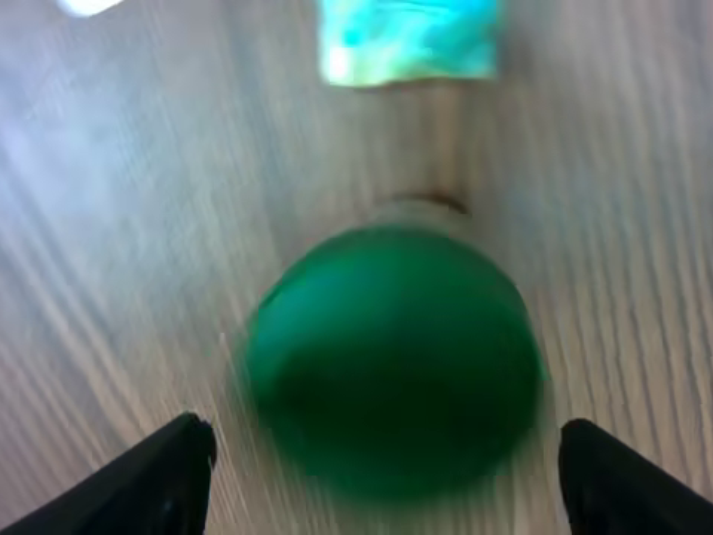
in-plane offset from the tool axis to the small teal packet = 0.2 centimeters to the left, 7.3 centimeters up.
the small teal packet distance along gripper axis = 7.8 centimeters.
